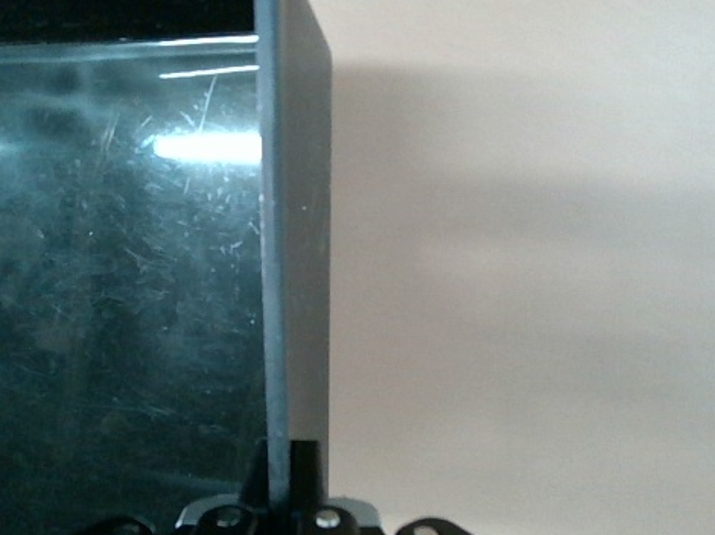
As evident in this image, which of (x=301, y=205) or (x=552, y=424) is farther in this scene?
(x=552, y=424)

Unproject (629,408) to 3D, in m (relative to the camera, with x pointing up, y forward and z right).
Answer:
(-0.081, 0.346, 0.157)

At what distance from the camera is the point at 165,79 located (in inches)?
8.99

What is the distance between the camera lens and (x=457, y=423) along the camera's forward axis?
0.348 metres

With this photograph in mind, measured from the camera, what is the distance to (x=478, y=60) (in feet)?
0.970

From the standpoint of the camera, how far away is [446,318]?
0.331 metres

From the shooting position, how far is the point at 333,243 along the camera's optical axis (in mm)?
320

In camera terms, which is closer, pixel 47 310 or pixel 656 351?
pixel 47 310

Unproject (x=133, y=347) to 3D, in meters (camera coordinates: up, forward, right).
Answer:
(-0.034, 0.247, -0.096)

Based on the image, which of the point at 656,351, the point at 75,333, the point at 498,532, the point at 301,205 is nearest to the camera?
the point at 301,205

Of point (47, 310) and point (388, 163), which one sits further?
point (388, 163)

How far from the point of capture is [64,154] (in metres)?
0.239

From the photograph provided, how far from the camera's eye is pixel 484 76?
0.976ft

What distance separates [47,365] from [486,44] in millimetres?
256

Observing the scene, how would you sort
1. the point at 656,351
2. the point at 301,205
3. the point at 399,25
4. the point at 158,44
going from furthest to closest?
the point at 656,351
the point at 399,25
the point at 158,44
the point at 301,205

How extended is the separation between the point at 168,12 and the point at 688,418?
345 mm

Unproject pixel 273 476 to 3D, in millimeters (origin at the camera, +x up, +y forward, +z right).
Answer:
(-47, 131, -19)

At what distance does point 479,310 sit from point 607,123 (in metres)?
0.117

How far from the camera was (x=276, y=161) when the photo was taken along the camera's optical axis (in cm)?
11.9

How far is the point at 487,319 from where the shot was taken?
33.1cm

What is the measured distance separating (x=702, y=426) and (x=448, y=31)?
267 millimetres

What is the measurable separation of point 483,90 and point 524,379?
16.2 centimetres

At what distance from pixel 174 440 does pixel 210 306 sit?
0.062 meters
